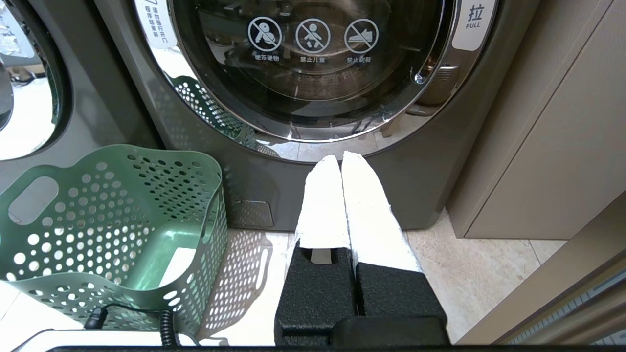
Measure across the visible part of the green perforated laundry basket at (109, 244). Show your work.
Physical size ≈ 32.6 cm
Endpoints: (101, 305), (124, 144)
Size in the image = √((124 − 101)² + (305 − 144)²) = 163 px
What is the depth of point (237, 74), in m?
0.531
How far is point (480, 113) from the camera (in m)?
0.595
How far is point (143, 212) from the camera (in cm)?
81.1
